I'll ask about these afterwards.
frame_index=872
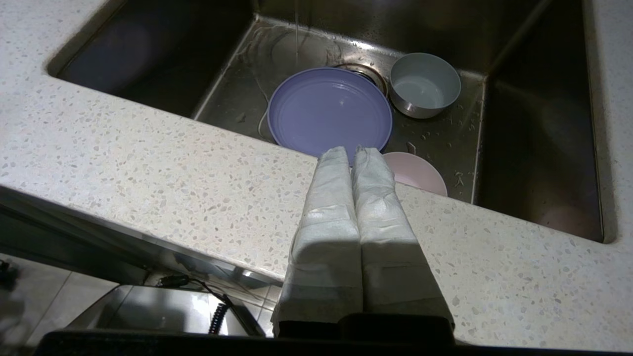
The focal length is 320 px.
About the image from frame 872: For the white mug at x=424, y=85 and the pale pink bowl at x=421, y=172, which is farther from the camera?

the white mug

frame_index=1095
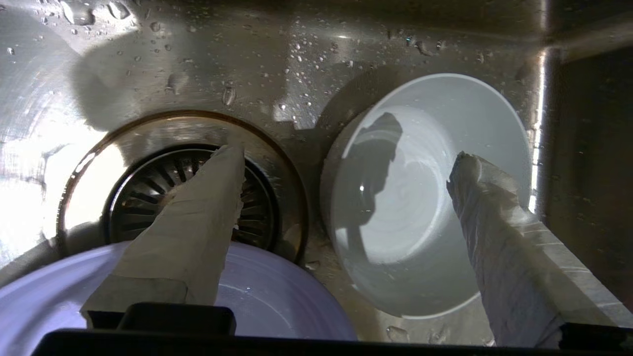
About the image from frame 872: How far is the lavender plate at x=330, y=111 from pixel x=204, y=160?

32.0 cm

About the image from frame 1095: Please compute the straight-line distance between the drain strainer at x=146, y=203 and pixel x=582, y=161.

26.2 cm

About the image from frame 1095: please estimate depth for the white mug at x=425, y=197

19.8 cm

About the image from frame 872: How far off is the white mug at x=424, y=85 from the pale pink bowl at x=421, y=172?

19.4 cm

